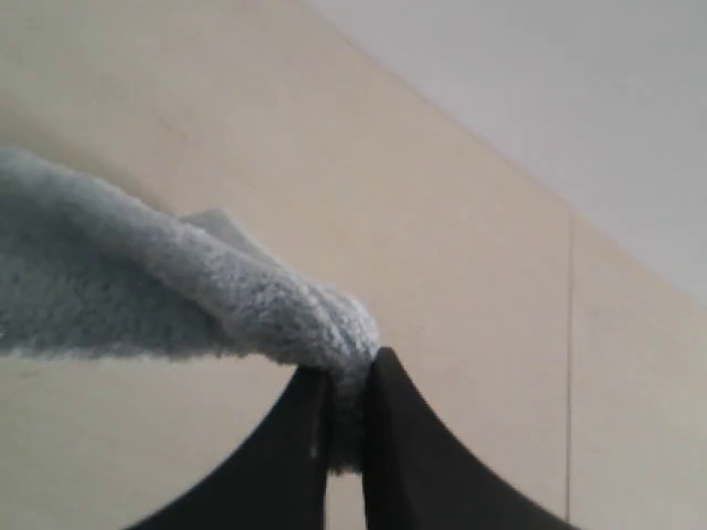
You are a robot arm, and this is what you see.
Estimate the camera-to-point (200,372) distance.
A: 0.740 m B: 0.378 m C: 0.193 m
B
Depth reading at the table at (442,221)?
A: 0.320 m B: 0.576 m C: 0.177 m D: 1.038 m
B
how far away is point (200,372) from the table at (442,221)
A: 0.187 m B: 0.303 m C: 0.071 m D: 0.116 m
B
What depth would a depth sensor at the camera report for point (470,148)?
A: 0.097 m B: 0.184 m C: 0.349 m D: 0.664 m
D
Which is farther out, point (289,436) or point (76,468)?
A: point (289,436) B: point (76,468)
B
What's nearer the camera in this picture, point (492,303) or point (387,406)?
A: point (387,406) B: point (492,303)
A
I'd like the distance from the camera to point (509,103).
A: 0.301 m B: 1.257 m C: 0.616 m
C
